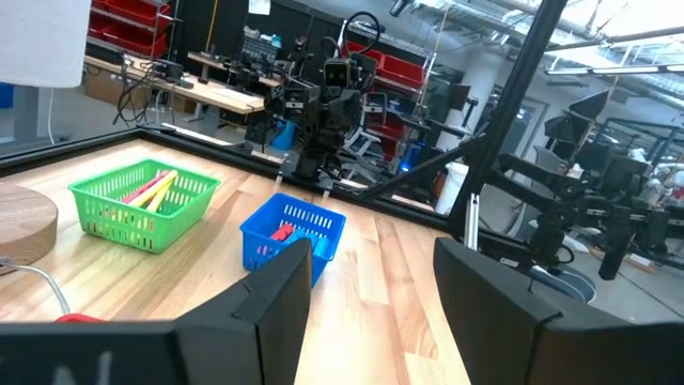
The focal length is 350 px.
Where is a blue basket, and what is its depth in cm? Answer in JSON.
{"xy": [283, 210], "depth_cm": 54.0}
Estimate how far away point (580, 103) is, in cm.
407.2
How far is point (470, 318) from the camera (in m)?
0.083
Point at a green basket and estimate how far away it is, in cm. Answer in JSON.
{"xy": [143, 229], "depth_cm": 37.9}
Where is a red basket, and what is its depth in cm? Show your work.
Location: (126, 36)
Opposite edges: (102, 33), (166, 46)
Size in the image = sqrt((166 - 102)**2 + (46 - 33)**2) = 65 px
True size ~ 87.2 cm
Distance from the camera = focal length * true size / size in the image = 350 * 87.2 / 65 = 469.5 cm
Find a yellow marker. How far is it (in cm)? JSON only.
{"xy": [167, 180], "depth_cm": 48.0}
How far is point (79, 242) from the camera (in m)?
0.371
